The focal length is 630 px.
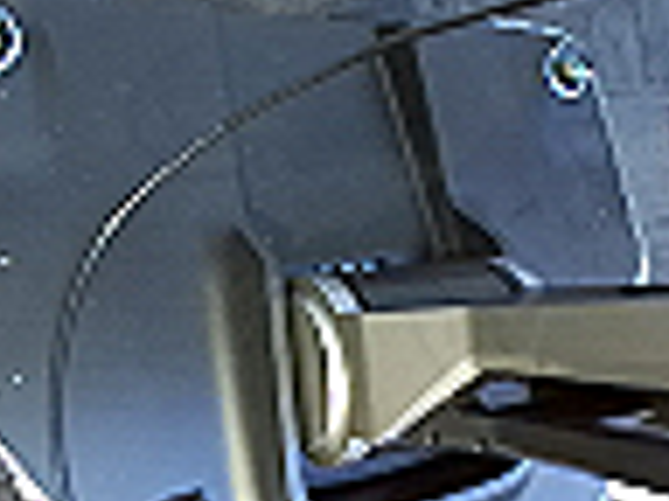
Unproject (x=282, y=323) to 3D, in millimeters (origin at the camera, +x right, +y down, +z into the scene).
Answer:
(-34, 47, 401)

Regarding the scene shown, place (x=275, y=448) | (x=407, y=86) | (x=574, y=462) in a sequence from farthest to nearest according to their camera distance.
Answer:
(x=407, y=86) > (x=275, y=448) > (x=574, y=462)

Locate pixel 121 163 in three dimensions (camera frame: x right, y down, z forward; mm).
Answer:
(-145, -60, 418)

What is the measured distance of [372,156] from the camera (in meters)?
0.559

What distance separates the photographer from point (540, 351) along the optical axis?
0.862 ft

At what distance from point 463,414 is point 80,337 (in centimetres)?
23.3

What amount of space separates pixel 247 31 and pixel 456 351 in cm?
36.7

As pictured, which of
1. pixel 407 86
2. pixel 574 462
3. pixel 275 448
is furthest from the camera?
pixel 407 86

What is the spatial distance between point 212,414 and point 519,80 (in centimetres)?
43.5

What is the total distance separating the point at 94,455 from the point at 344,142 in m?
0.325

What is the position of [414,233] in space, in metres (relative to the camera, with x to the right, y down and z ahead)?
(0.069, -0.015, 0.552)

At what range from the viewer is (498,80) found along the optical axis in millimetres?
611

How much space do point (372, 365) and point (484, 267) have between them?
14.3 centimetres

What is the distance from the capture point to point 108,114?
42.1 centimetres

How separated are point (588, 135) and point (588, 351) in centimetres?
46.2

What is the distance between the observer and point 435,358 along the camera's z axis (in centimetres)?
31.0

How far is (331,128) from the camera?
21.56 inches

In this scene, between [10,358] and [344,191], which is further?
[344,191]

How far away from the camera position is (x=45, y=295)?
0.374 meters

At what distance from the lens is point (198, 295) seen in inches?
16.52

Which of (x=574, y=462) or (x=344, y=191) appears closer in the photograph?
(x=574, y=462)

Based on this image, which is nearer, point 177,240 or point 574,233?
point 177,240

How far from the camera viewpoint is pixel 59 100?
1.334 ft
